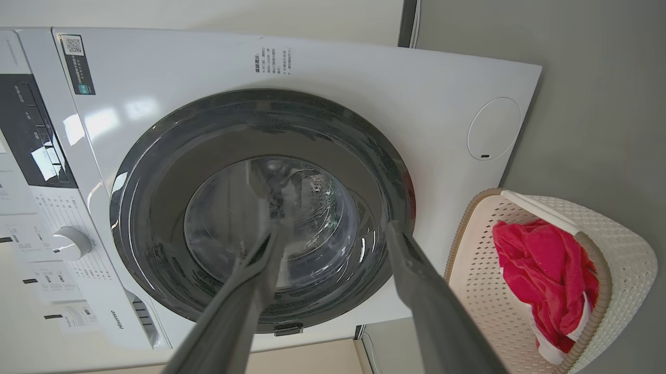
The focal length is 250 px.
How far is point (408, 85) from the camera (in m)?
0.373
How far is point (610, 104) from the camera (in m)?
0.327
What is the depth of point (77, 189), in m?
0.370
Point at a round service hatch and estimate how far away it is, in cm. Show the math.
Pixel: (494, 129)
Edge pixels: (481, 160), (507, 97)
Size in pixels = sqrt((507 - 481)^2 + (160 - 97)^2) = 68 px
Physical size ≈ 10.9 cm
Depth = focal length * physical size / size in pixels = 250 * 10.9 / 68 = 40.1 cm
